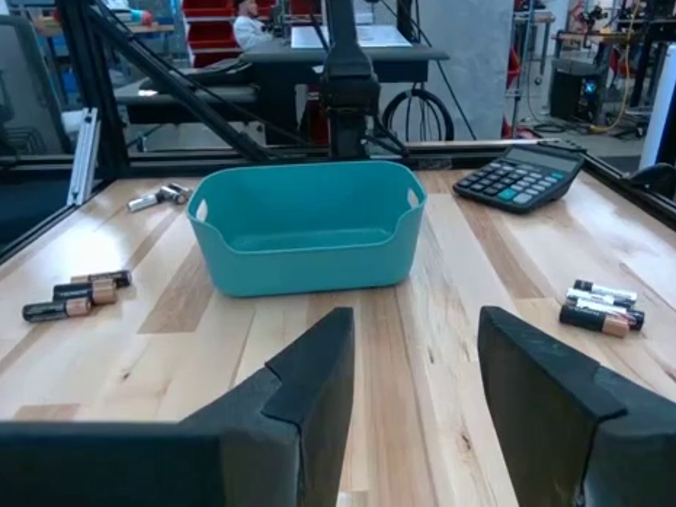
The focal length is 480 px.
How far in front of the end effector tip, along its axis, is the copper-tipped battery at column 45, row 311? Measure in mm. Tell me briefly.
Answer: About 247 millimeters, forward only.
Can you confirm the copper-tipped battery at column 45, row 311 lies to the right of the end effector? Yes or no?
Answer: no
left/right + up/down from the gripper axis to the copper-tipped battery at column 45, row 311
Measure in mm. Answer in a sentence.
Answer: Move 276 millimeters left and 126 millimeters down.
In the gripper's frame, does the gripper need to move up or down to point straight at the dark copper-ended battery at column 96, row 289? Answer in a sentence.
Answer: It's down in the gripper's frame.
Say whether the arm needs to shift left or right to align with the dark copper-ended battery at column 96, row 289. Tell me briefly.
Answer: Confirmed: left.
